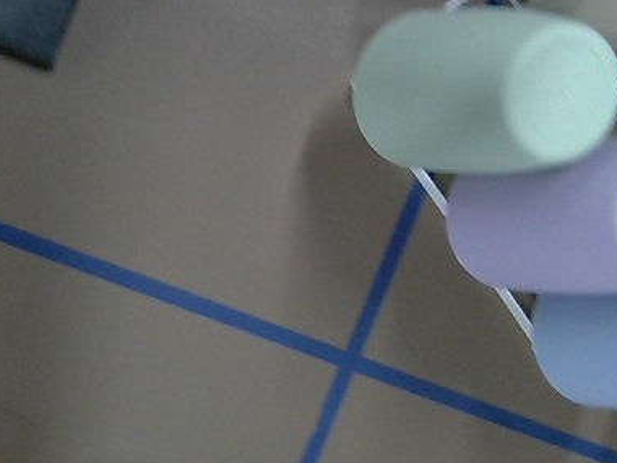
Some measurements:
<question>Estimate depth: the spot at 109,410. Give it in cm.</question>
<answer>40.7 centimeters</answer>
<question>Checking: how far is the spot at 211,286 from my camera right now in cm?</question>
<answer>41.8 centimeters</answer>
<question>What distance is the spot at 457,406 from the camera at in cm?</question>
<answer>45.1 centimeters</answer>
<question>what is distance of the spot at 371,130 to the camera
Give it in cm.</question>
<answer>36.2 centimeters</answer>
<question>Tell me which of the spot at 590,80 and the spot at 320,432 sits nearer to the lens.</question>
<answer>the spot at 590,80</answer>
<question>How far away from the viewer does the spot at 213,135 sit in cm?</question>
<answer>41.6 centimeters</answer>
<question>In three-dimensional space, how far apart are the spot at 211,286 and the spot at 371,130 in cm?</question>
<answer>12.8 centimeters</answer>
